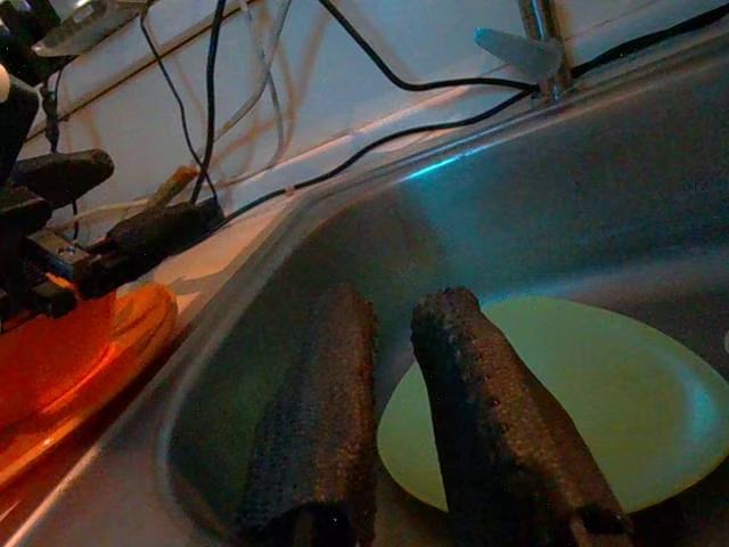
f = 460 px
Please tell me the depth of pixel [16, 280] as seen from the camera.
Close to 21.6 centimetres.
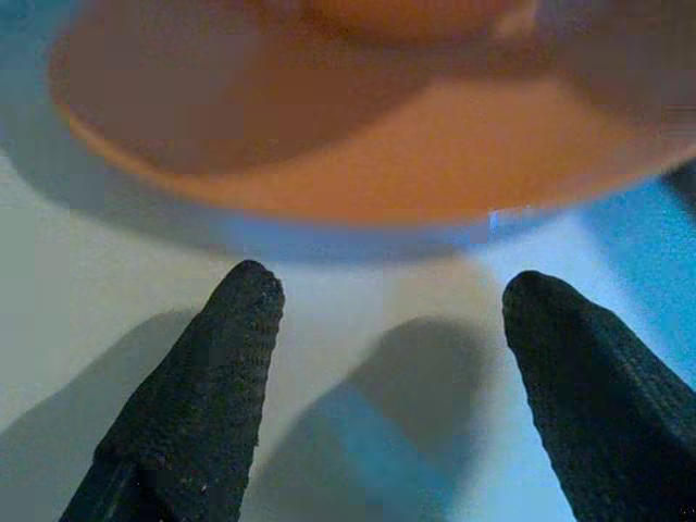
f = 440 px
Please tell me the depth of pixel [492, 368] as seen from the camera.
Close to 10.9 centimetres.
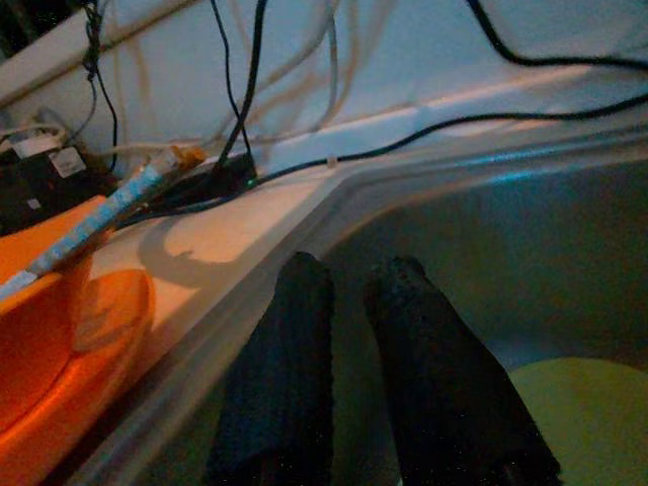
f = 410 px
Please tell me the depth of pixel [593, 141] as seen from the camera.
Close to 26.0 centimetres.
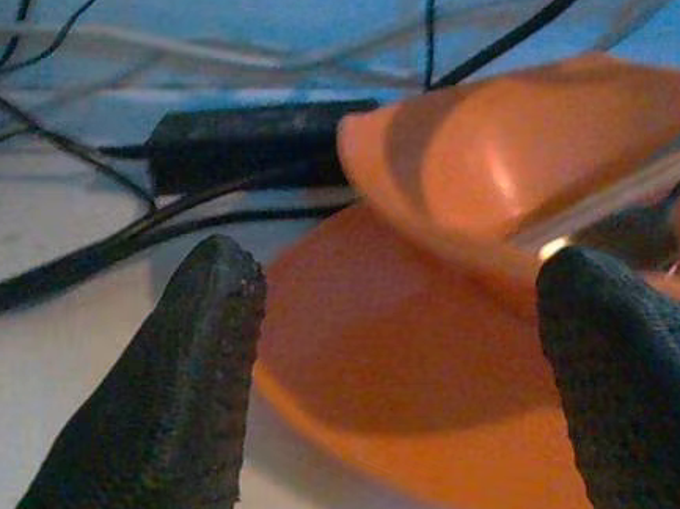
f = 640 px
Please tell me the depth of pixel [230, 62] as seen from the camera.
Close to 37.4 centimetres.
